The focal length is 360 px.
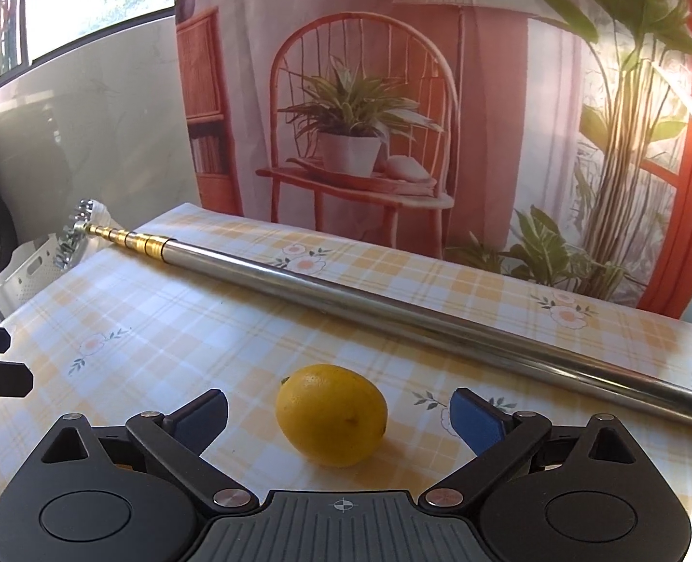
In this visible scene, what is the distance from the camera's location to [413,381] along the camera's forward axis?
23.8 centimetres

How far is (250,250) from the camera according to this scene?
1.346 ft

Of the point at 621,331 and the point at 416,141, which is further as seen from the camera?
the point at 416,141

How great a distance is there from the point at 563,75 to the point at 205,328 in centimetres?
59.0

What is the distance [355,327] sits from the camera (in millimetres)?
286

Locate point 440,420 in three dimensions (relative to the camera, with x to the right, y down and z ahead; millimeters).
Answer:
(60, 87, 209)

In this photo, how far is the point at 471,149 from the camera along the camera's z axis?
1.858 ft

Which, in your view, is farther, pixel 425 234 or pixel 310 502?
pixel 425 234

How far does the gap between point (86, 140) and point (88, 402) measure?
120.3 centimetres

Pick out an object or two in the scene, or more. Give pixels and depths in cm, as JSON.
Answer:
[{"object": "lemon", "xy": [331, 415], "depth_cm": 16.5}, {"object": "checked tablecloth", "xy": [210, 337], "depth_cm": 28.2}, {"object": "long metal pole", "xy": [404, 308], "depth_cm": 26.5}]

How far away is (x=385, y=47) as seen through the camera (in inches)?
21.09

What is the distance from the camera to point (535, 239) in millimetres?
576

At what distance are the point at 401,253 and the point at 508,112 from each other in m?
0.332

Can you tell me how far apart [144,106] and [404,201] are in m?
0.962

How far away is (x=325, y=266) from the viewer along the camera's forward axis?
373 mm

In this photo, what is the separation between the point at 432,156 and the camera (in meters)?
0.611

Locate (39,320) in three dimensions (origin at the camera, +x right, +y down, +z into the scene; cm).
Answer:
(-35.8, 3.7, 30.6)

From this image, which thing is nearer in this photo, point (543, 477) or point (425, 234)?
point (543, 477)
